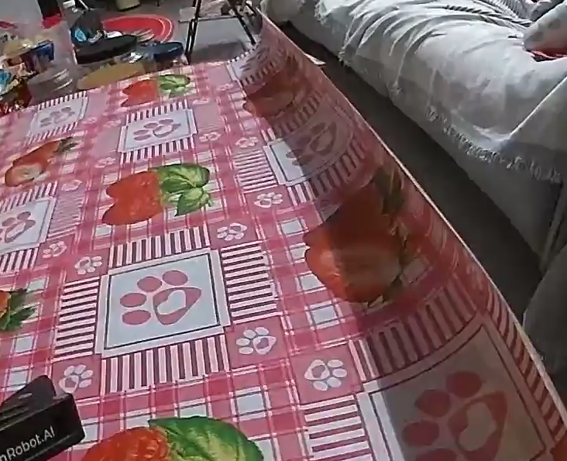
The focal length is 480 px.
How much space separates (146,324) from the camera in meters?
0.252

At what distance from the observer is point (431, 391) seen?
0.638ft

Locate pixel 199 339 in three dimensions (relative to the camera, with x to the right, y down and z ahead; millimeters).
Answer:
(-44, 57, 241)

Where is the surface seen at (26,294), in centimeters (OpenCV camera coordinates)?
(-17.0, 3.6, 28.2)

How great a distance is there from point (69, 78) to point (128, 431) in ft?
2.187

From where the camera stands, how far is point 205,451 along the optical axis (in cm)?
18.8

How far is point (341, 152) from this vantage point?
0.337m

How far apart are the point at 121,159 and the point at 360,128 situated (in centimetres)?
22.1

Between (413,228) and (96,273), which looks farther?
(96,273)

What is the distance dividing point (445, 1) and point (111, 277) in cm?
144.9

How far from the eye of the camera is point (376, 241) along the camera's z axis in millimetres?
270

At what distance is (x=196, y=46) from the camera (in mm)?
2733

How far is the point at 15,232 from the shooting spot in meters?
0.342

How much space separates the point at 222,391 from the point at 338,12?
1.580 metres

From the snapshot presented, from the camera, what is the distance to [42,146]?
477 mm

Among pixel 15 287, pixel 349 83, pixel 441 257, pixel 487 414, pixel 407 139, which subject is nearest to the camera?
pixel 487 414

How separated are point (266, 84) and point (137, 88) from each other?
0.178 m

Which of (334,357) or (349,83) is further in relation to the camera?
(349,83)

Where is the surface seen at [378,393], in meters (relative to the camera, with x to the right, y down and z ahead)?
(0.045, 0.072, 0.205)

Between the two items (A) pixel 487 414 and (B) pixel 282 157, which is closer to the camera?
(A) pixel 487 414

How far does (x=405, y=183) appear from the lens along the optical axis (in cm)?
25.7

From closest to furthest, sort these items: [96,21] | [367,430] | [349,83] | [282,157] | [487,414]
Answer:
[487,414]
[367,430]
[282,157]
[96,21]
[349,83]

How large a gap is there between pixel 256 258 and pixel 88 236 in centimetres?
13.0
